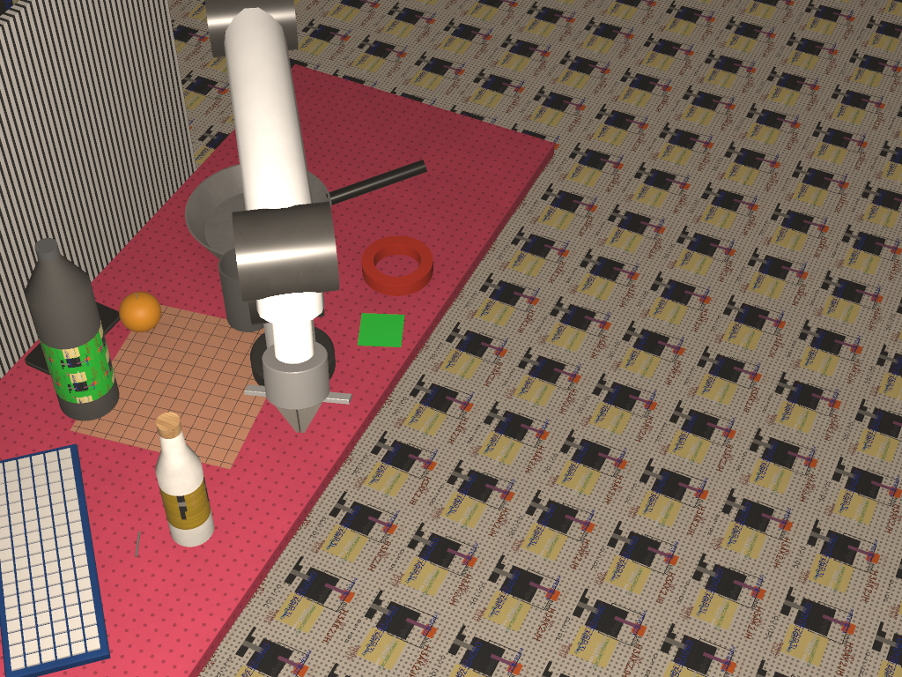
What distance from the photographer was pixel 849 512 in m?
2.986

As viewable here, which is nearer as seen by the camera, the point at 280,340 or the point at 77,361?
the point at 280,340

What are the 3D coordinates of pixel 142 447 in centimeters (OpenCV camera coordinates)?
(-44.5, 15.7, 207.4)

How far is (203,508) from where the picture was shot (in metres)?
1.916

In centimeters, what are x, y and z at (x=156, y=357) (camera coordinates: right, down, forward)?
(-45.0, 2.9, 219.3)

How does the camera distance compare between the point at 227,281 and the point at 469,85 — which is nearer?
the point at 227,281

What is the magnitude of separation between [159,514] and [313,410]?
0.459 metres

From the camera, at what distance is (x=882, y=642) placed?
2777 millimetres

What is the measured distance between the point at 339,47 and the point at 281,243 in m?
2.700

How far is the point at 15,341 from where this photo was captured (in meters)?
2.666

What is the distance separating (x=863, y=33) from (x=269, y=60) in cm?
289.4

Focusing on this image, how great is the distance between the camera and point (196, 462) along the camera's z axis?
1.867 metres

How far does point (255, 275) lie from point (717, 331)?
2.010 meters

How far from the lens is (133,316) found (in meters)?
2.187

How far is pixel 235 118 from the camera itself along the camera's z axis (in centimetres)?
164.5

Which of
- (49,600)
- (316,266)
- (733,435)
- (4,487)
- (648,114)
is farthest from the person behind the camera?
(648,114)

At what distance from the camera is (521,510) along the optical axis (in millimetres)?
2990

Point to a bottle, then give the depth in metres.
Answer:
(71, 335), 1.978 metres
